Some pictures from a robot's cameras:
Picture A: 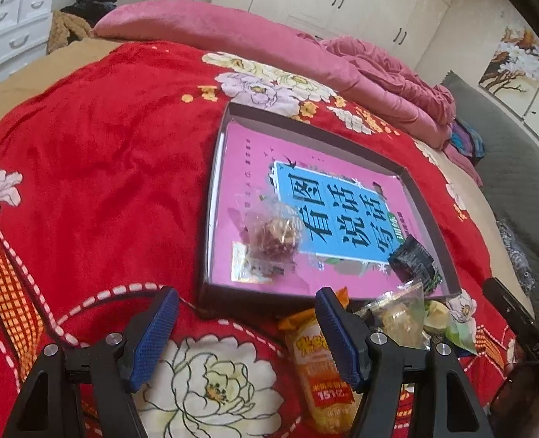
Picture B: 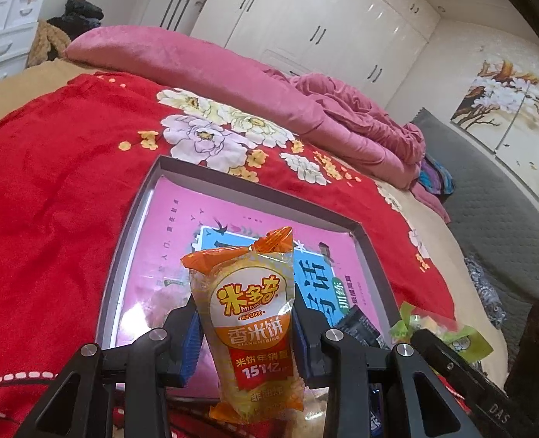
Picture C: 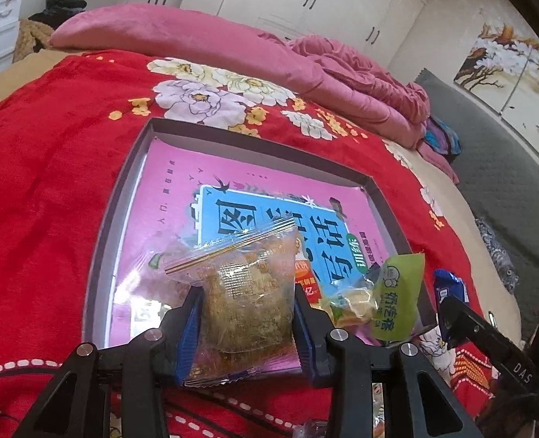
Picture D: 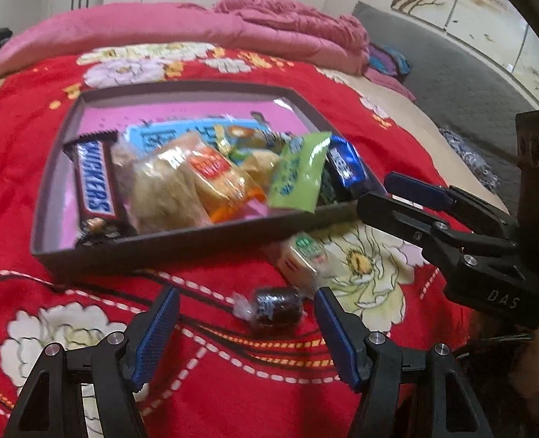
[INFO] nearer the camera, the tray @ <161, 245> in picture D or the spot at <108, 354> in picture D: The spot at <108, 354> in picture D.
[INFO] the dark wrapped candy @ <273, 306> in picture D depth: 13 cm.
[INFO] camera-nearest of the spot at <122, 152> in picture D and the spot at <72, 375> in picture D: The spot at <72, 375> in picture D.
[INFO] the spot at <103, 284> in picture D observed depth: 12 cm.
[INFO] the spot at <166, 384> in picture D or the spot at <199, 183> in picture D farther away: The spot at <199, 183> in picture D.
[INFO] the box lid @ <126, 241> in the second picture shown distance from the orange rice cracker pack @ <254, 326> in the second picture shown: 13 cm.
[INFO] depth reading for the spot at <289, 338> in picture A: 14 cm.
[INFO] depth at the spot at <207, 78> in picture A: 33 cm.
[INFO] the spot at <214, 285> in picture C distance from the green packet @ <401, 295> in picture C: 15 cm.
